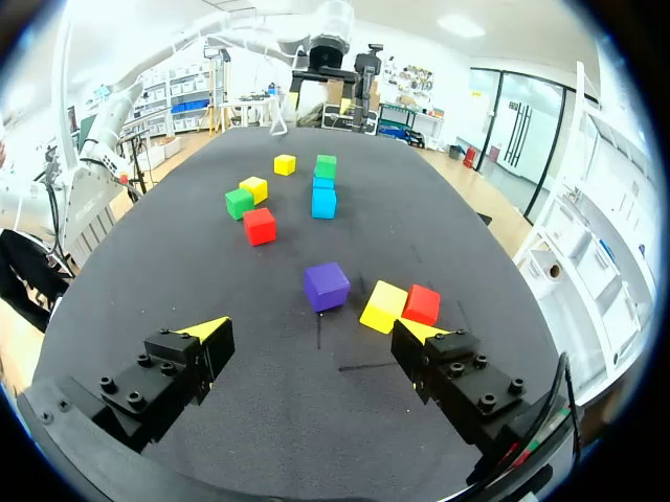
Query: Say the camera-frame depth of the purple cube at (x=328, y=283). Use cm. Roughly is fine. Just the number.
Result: 18
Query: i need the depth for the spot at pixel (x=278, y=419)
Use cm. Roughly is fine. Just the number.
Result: 12
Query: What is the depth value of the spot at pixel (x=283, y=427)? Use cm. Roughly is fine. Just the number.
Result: 11
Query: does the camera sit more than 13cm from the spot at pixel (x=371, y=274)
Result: Yes
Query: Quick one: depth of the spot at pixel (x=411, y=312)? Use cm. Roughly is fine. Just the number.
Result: 17
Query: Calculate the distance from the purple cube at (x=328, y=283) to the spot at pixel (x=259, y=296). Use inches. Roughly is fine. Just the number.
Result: 3
